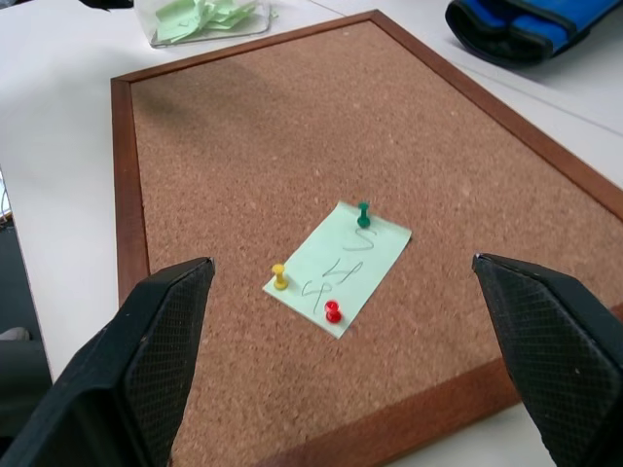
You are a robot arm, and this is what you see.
Q1. For the corkboard @ (244, 146) and the green note @ (340, 266), how much farther from the camera is the first?
A1. That's about 7.6 cm.

Q2. Depth estimate for the spot at (348, 14), please.
A2. About 44.2 cm.

Q3. Camera distance of the spot at (225, 434)?
A3. I'd estimate 16.0 cm.

Q4. I'd like the distance from the camera to the spot at (454, 171).
A4. About 24.7 cm.

Q5. Need the closer of the spot at (480, 22) and the spot at (318, 170) to the camera.
A5. Should be the spot at (318, 170).

Q6. what's the real distance the green note @ (340, 266) to the corkboard @ (244, 146)
A6. ~12.9 cm

Q7. Compute the depth of the spot at (248, 258) in camera coordinates.
A7. I'd say 21.8 cm.

